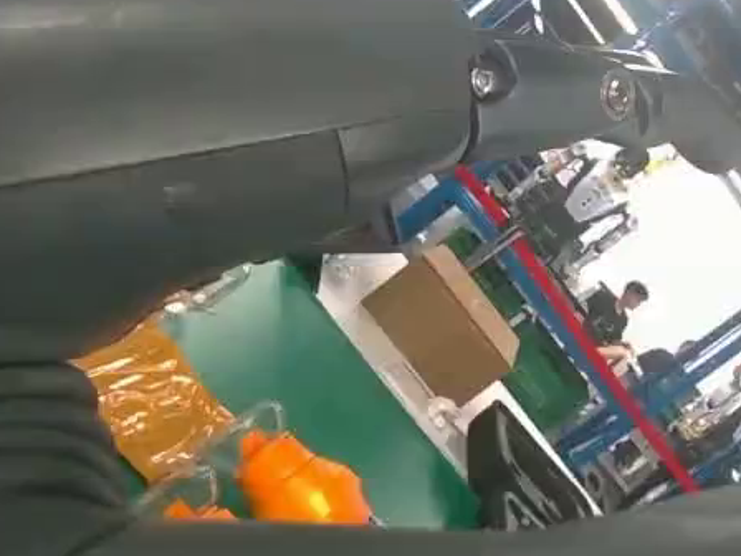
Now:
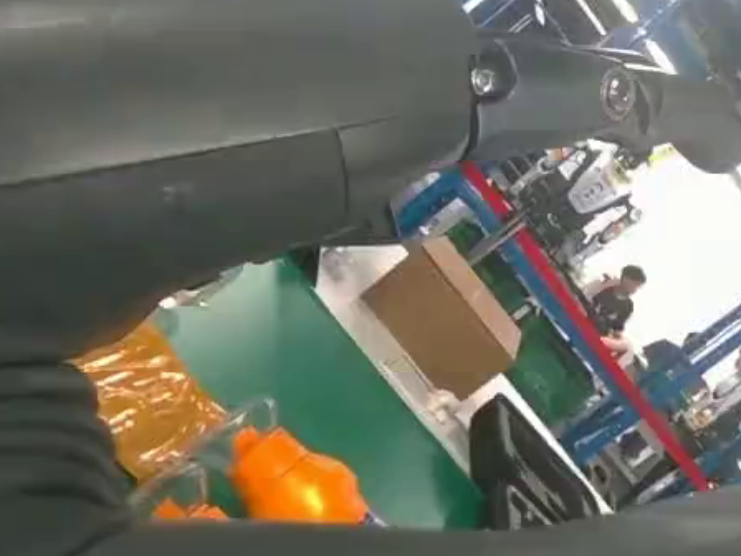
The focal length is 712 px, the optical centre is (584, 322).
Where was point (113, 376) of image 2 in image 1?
[124, 379]
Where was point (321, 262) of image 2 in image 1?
[323, 269]
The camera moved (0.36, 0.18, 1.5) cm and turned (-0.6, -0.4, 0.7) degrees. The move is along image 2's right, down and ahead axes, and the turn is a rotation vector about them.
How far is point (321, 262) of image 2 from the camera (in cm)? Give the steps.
In image 1: (323, 269)
Lens distortion: small
With the camera's turn undone = (323, 269) rotated by (0.6, 0.4, -0.7) degrees = (328, 265)
Disparity in x = 328 − 321 = 7 px, too small to triangulate
Depth by eye ≈ 91.0 cm
